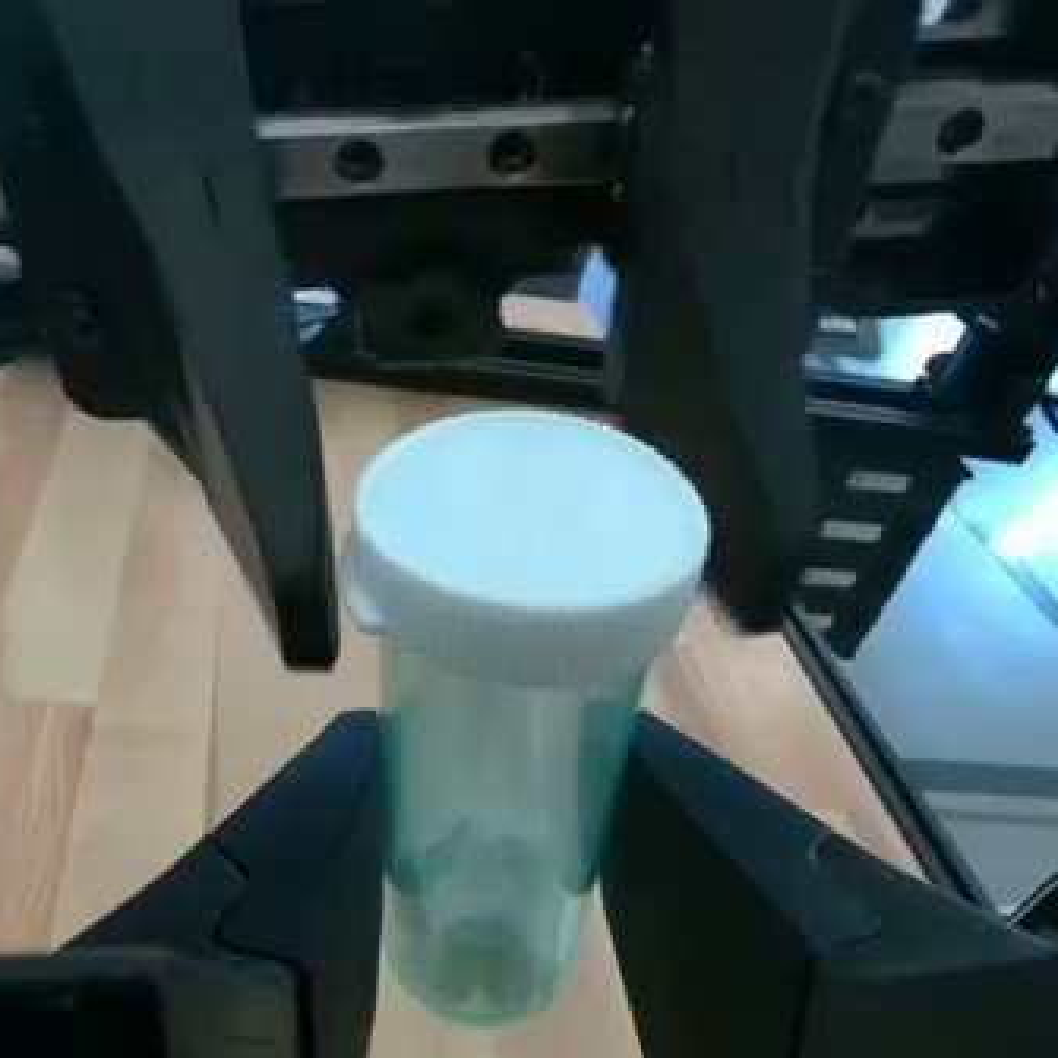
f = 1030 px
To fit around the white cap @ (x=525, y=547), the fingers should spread 2.4 centimetres.
